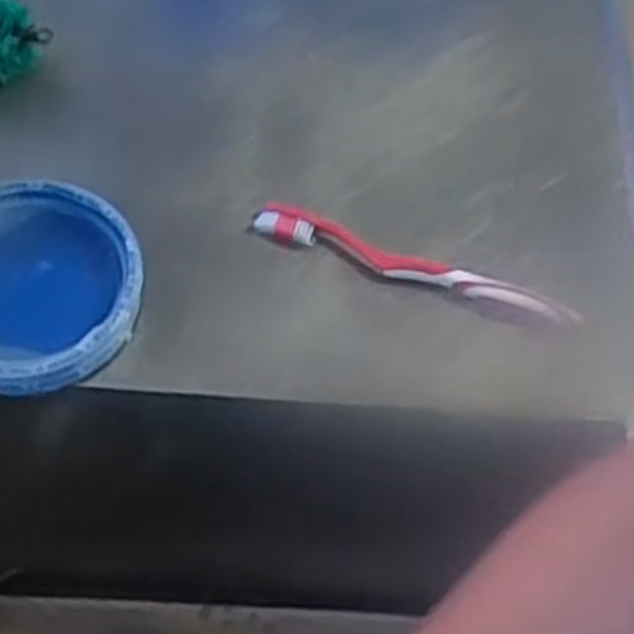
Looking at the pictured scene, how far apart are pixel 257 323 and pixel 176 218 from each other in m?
0.092

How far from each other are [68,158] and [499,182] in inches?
10.40

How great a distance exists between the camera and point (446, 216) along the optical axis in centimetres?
62.1

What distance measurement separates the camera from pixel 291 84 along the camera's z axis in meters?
0.653

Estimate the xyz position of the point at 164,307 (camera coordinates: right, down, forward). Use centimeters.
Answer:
(-8.4, -0.5, 57.4)

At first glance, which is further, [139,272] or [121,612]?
[121,612]

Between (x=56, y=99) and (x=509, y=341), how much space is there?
31.3 centimetres

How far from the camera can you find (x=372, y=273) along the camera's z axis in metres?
0.588

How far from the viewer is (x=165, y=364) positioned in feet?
1.777

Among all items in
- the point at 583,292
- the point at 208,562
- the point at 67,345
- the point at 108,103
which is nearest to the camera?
the point at 67,345

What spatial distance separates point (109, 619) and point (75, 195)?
40.7cm

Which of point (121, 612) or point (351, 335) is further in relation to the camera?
point (121, 612)

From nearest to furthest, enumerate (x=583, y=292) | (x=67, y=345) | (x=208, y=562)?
(x=67, y=345) < (x=583, y=292) < (x=208, y=562)

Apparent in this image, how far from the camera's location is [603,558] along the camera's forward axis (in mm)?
432

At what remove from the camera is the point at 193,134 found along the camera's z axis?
63.9cm

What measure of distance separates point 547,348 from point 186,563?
15.12 inches

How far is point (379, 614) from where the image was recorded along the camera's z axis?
0.841 m

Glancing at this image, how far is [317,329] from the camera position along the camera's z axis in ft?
1.866

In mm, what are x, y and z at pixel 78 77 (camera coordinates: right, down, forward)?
(-148, -149, 651)

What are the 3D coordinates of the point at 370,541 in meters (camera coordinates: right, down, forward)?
(0.041, 0.173, 0.798)

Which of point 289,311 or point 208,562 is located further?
point 208,562

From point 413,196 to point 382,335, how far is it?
10.0 centimetres

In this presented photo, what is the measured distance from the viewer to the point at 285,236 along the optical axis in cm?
59.9
